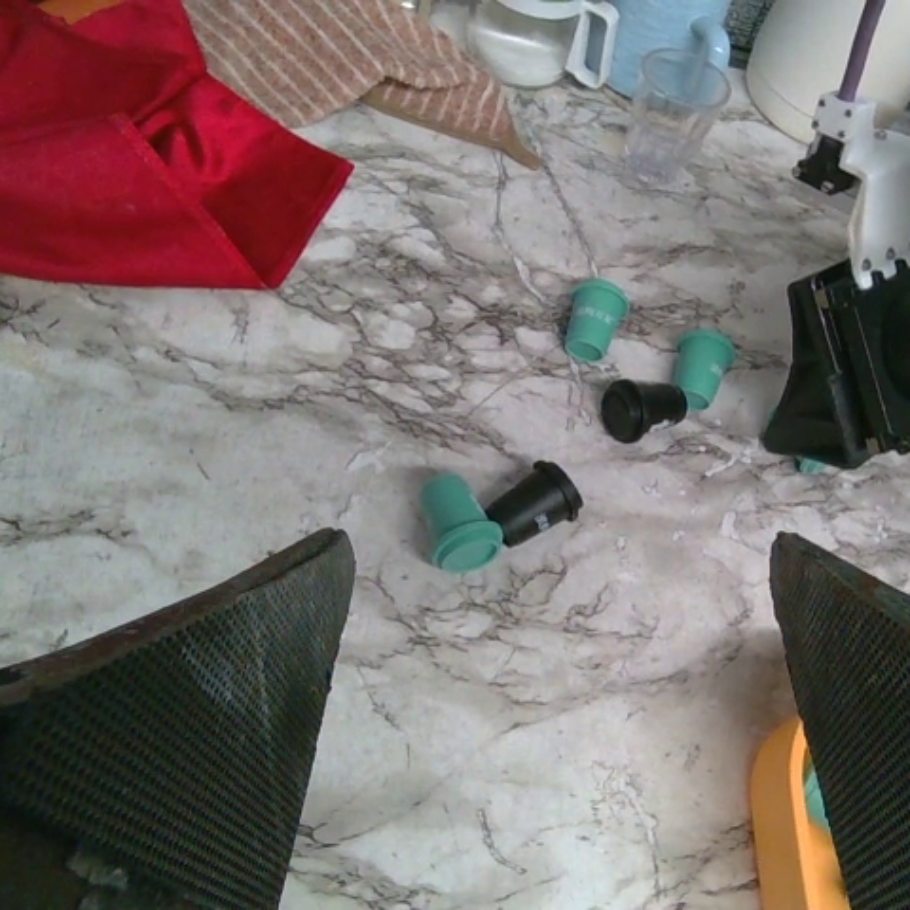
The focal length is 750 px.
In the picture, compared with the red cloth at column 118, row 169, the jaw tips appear lower.
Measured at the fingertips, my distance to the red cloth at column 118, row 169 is 356 mm.
